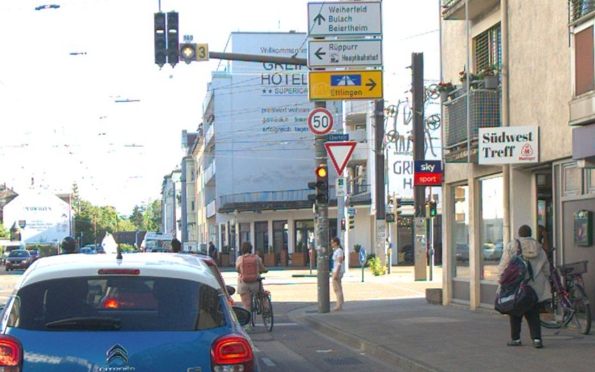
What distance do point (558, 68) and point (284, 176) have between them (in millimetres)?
57547

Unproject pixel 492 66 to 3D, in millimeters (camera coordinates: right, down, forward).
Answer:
(3592, -2082, 19479)

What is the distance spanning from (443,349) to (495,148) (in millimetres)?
5215

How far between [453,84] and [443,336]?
6.81 m

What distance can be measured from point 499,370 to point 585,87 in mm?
4807

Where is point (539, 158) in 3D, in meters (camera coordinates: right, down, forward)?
(4.08, -0.44, 17.89)

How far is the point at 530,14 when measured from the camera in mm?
18488

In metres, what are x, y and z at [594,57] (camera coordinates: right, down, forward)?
(4.05, -1.67, 14.56)

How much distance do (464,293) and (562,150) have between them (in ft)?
20.2

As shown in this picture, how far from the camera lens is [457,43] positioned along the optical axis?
22.7 metres

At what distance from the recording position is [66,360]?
5430mm

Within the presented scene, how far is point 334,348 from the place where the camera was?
16.0m

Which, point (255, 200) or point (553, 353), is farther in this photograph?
point (255, 200)

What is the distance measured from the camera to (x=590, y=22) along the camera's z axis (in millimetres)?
14659

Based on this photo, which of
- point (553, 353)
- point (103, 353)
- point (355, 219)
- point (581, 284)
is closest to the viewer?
point (103, 353)

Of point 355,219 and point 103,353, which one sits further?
point 355,219

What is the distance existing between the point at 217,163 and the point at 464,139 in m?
54.4

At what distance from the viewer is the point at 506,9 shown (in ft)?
63.8

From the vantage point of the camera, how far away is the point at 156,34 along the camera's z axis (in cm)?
2292

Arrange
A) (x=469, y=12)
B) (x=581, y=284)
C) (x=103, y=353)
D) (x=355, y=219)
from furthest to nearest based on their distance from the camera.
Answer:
(x=355, y=219) > (x=469, y=12) > (x=581, y=284) > (x=103, y=353)

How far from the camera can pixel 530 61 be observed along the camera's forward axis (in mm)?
18482

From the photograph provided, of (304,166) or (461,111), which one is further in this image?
(304,166)

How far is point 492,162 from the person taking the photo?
18.2 m
